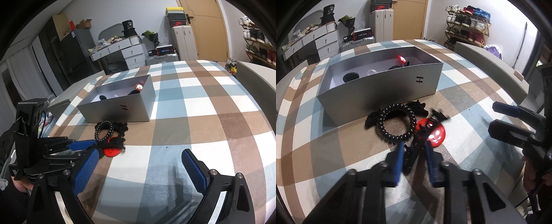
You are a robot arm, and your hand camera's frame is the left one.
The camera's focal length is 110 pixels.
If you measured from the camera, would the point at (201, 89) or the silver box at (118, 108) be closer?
silver box at (118, 108)
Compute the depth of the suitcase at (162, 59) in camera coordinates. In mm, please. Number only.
1255
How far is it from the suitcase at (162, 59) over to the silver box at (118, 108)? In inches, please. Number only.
53.2
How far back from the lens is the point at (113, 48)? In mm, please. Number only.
1425
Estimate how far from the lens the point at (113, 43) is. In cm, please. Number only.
138.5
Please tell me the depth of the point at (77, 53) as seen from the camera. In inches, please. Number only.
58.8
